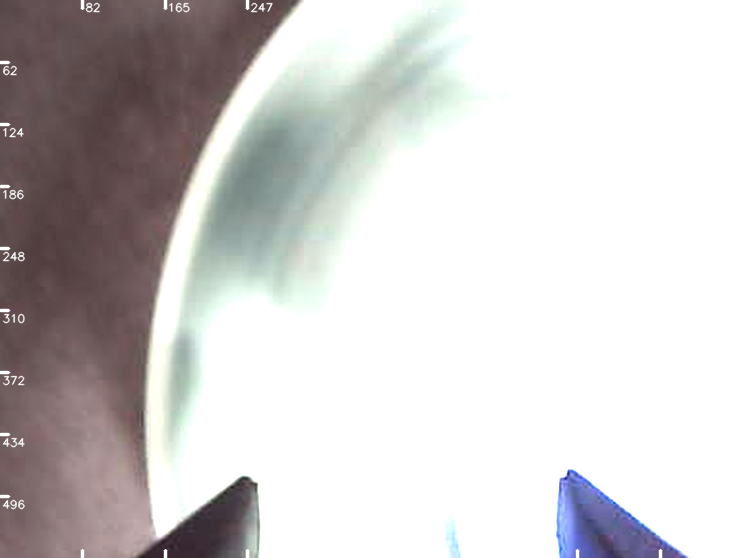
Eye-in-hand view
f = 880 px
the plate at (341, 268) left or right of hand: Left.
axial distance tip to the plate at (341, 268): 2.1 in.
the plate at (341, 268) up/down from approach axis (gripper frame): 0.6 in up.
